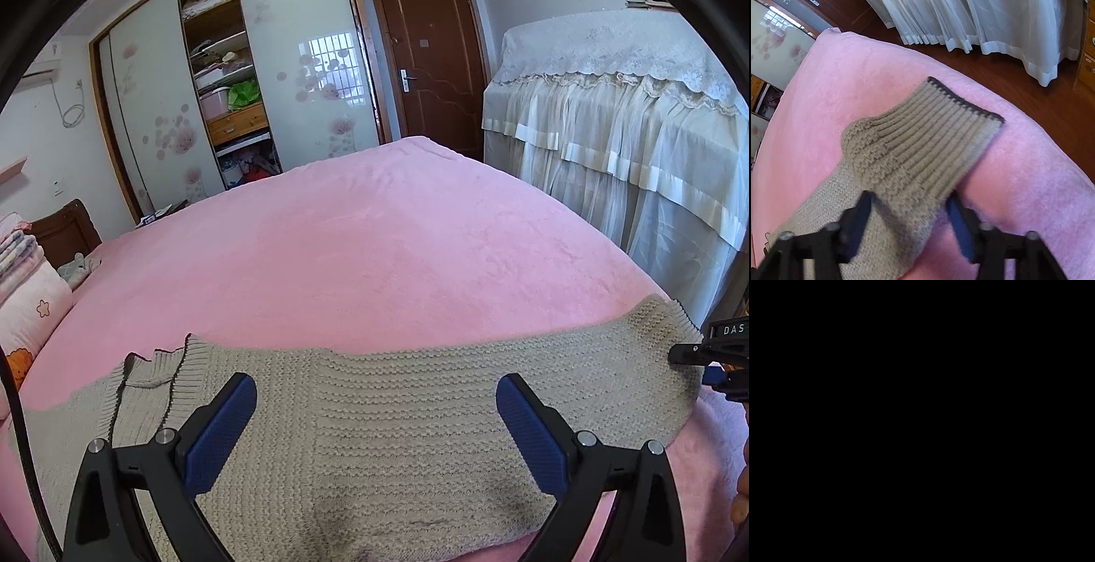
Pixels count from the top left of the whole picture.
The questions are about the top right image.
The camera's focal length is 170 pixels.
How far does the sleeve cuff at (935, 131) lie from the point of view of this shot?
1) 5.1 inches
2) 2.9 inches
1
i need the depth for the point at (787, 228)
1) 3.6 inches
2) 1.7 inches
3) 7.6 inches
3
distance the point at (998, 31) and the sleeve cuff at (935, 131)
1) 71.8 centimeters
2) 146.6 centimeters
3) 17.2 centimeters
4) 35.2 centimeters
1
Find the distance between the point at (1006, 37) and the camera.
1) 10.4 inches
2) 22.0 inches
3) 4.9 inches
2
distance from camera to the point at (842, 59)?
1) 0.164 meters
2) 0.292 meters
2
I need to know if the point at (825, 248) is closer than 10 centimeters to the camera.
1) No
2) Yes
2
